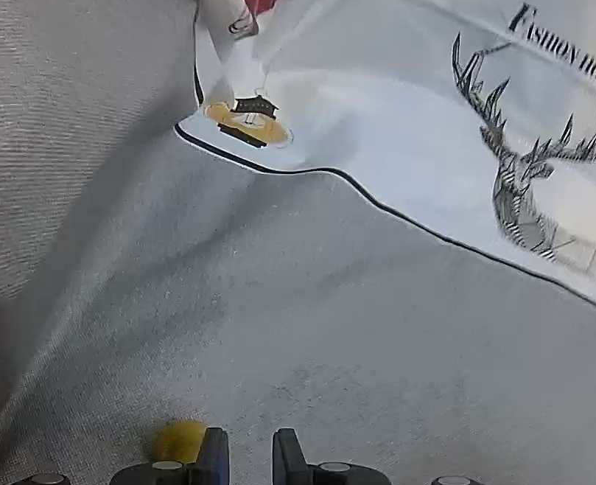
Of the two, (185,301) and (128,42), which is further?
(185,301)

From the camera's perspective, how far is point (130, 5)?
18.4 centimetres

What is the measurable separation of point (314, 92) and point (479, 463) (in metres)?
0.298

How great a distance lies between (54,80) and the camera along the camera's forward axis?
0.463 ft

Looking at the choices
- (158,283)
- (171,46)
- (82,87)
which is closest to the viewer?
(82,87)

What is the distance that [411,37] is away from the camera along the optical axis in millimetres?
422

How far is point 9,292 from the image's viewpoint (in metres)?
0.131

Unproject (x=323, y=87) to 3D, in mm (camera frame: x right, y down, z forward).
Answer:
(22, -126, 432)

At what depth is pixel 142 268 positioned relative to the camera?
0.272 meters

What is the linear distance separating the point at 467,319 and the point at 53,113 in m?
0.268

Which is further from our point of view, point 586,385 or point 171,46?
point 586,385

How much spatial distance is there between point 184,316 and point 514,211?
298 mm

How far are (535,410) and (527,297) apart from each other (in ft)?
0.296

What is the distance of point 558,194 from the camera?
18.10 inches

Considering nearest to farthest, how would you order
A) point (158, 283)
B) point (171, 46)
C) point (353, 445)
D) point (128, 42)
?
point (128, 42), point (171, 46), point (353, 445), point (158, 283)

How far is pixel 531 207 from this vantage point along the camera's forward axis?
44.2 centimetres

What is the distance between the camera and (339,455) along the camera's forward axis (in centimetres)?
23.9

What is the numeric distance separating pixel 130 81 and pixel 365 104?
0.276 metres

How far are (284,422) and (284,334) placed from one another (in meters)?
0.046

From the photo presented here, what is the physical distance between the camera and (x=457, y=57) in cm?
43.2

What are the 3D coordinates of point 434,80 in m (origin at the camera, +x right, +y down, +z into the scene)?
(0.117, -0.140, 0.446)

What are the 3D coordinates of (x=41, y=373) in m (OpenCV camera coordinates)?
(-0.114, 0.056, 0.220)

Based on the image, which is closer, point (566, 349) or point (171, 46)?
point (171, 46)
